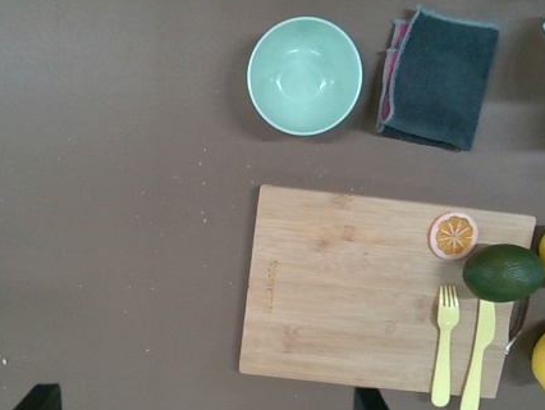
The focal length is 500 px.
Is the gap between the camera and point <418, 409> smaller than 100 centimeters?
yes
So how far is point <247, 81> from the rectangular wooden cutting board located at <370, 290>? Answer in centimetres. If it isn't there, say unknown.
28.8 centimeters
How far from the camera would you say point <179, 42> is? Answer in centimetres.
56.4 centimeters
